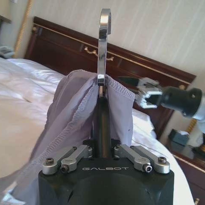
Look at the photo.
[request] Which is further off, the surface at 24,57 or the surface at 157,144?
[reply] The surface at 24,57 lies farther out.
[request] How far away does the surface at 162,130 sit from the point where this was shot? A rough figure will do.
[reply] I'd say 1.7m.
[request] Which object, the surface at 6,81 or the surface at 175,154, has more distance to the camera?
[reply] The surface at 175,154 is more distant.
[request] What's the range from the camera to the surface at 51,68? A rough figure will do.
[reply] The camera is 2.1m from the surface at 51,68.
